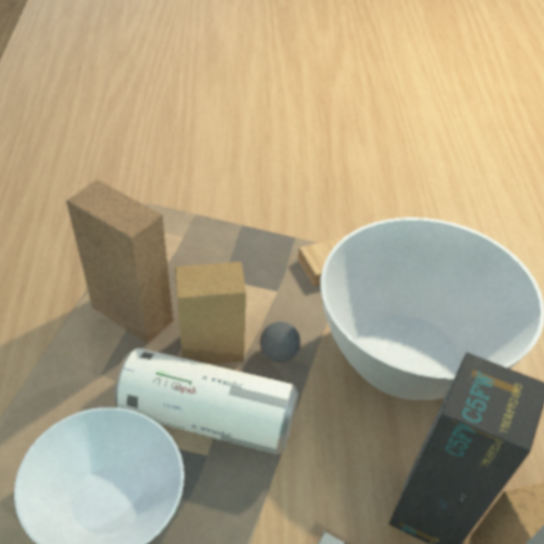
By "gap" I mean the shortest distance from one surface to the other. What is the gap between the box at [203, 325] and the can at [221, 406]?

16 mm.

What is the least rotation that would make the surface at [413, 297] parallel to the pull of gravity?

32°.

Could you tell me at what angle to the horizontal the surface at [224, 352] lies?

90°.

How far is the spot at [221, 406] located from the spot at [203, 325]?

74 mm.

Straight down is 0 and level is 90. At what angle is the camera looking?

45°.

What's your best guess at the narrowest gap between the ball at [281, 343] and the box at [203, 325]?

14 mm.

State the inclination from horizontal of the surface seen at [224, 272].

0°.

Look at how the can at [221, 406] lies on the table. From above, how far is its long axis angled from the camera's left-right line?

14°.

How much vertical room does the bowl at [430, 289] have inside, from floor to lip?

81 mm.

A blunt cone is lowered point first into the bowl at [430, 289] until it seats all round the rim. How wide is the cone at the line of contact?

159 mm.

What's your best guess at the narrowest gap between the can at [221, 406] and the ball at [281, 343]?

35 mm.

